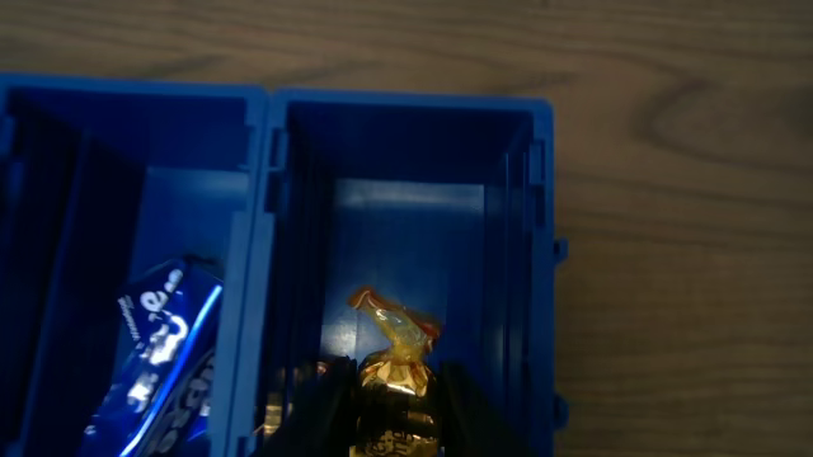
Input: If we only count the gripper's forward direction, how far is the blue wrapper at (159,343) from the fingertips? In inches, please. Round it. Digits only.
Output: 2
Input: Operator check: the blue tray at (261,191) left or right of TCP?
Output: left
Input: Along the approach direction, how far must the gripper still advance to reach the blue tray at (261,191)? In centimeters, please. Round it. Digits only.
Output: 6
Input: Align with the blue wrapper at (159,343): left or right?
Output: left
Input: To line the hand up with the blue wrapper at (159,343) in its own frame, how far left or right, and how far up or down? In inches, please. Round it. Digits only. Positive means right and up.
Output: [-4, -2]
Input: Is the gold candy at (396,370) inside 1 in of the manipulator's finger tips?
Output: yes
